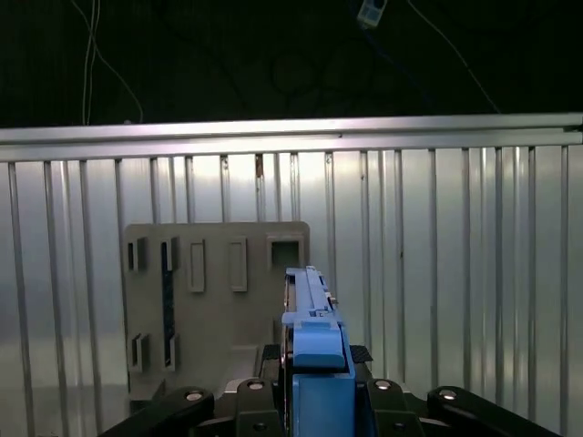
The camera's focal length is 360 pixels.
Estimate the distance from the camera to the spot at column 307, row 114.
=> About 1.24 meters from the camera.
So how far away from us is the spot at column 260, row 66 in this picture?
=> It's about 1.22 meters away.
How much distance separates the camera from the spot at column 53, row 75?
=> Its depth is about 1.21 meters.
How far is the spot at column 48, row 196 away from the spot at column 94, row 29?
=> It comes to 1.09 meters.
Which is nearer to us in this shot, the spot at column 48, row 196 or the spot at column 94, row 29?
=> It looks like the spot at column 48, row 196 is nearer.
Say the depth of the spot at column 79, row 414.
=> The depth is 0.42 meters.
